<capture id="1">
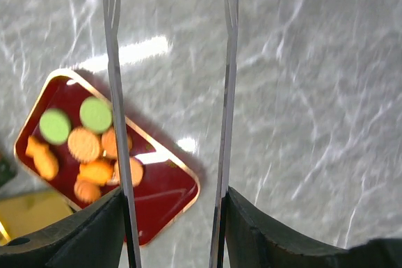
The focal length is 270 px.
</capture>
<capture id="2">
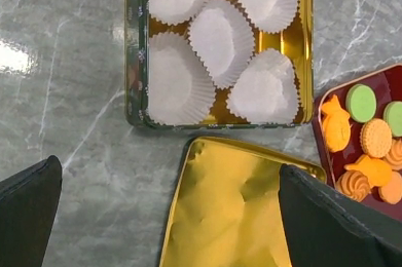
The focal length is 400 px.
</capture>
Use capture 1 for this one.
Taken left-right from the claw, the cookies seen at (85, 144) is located 12.8 cm to the left.
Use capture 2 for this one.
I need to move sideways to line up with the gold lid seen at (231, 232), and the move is 5.2 cm to the right.
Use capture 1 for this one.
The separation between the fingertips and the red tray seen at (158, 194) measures 24.3 cm.
